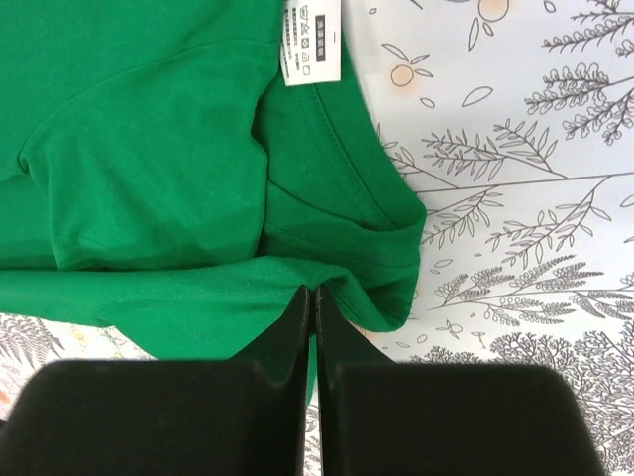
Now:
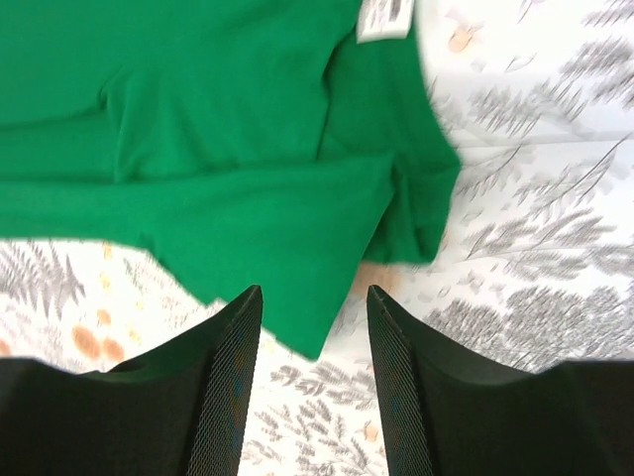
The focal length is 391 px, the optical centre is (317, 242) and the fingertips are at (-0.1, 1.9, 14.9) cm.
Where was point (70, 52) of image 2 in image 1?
out of view
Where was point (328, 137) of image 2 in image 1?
[273, 189]
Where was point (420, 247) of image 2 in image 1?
[385, 310]
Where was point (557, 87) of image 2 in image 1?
[524, 122]
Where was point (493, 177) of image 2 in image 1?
[462, 222]
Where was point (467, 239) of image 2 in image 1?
[440, 286]
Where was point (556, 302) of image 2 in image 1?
[544, 345]
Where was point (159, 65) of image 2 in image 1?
[74, 124]
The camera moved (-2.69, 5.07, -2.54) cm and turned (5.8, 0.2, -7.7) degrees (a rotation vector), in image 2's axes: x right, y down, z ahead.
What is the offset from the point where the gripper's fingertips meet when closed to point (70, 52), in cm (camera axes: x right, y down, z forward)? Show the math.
In image 1: out of view, so can't triangulate
Depth by eye: about 26.8 cm
Right of the camera: about -17.2 cm
Down from the camera: about -13.3 cm
From the fingertips = (right, down, depth) - fingertips = (-17.2, -13.3, 26.8) - (-0.1, 1.9, 14.9) = (-17.1, -15.2, 11.9) cm
If I closed now, would that point be between the fingertips? no
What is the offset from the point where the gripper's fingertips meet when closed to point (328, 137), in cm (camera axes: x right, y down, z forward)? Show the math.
In image 1: (273, 189)
Lens distortion: small
With the camera's turn undone = (273, 189) rotated by (-5.8, -0.2, 7.7) degrees = (277, 223)
Disparity in y = 223 - 137 = 86 px
Pixels from centre = 223 - 242 = -19 px
Depth = (focal length * move down - pixels from centre * move ahead) / disparity = (391 * 5.07 - (-19) * (-2.54)) / 86 = (1982.37 - 48.26) / 86 = 1934.11 / 86 = 22.5 cm
Right of the camera = (x - centre x) * depth / focal length = (328 - 317) * 22.5 / 391 = 0.6 cm
Down from the camera = (y - centre y) * depth / focal length = (137 - 242) * 22.5 / 391 = -6.0 cm
From the fingertips = (right, down, depth) - fingertips = (0.6, -6.0, 22.5) - (-0.1, 1.9, 14.9) = (0.7, -7.9, 7.6) cm
If I closed now, would that point be between the fingertips? no
